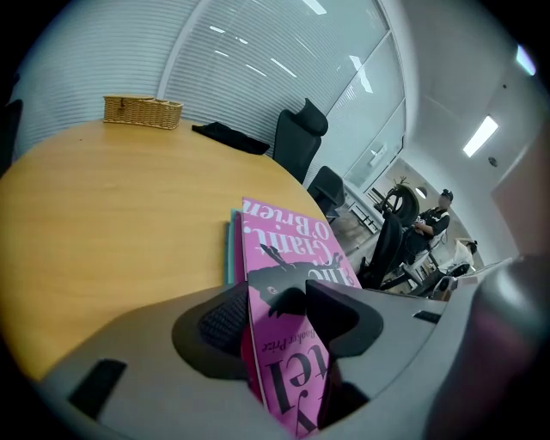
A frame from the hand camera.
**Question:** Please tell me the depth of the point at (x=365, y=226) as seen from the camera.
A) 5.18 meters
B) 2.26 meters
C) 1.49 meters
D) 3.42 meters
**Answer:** D)

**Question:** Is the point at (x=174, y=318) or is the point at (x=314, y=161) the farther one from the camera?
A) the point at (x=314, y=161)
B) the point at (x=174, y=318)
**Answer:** A)

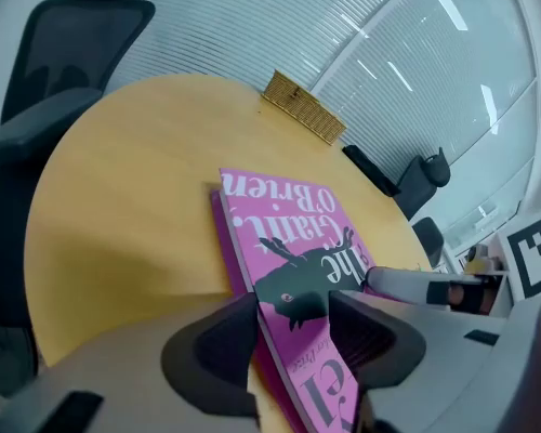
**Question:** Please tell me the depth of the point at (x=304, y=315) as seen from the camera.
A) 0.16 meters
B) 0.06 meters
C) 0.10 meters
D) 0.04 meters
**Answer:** C)

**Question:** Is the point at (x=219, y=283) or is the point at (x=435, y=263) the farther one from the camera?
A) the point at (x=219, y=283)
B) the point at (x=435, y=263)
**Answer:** B)

